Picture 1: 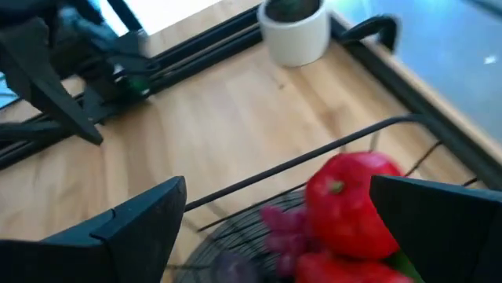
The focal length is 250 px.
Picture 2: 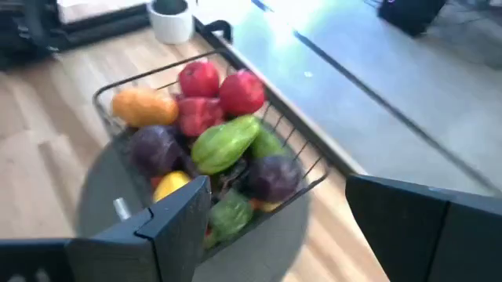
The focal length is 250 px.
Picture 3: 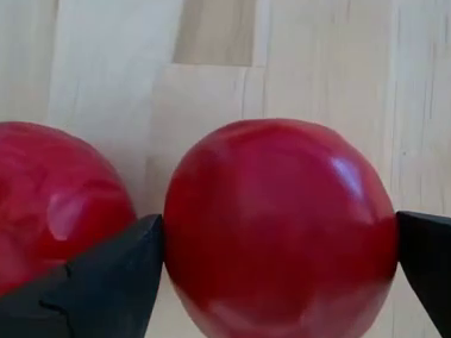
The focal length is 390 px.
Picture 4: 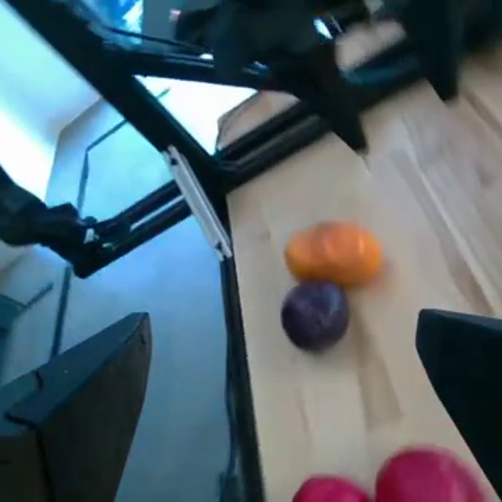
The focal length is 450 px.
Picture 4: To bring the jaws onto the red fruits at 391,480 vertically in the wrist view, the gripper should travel 18.1 centimeters down.
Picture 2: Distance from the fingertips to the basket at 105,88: 35.5 centimeters.
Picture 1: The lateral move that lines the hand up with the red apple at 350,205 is 4.5 centimeters right.
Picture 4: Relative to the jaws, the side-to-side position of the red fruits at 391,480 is 8.4 centimeters right.
